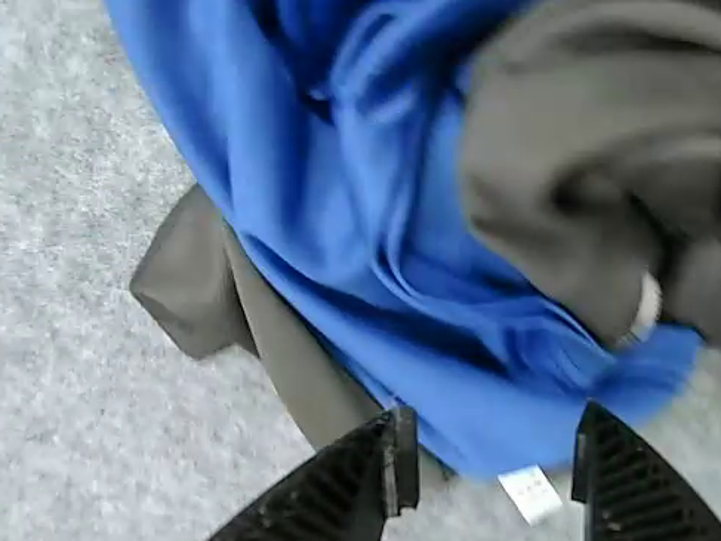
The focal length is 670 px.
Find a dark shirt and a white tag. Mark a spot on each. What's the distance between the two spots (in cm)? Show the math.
Dark shirt: at (680, 162), depth ≈ 17.1 cm
White tag: at (532, 492), depth ≈ 23.9 cm
Gap in the image plane ≈ 10.5 cm
Depth gap = 23.9 - 17.1 = 6.8 cm
Distance = √(gap in the image plane² + depth gap²) = √(10.5² + 6.8²) = 12.5 cm
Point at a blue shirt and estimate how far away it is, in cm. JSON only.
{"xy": [357, 239], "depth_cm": 19.7}
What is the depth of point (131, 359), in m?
0.244
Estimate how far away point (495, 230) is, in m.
0.179
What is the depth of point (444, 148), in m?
0.192
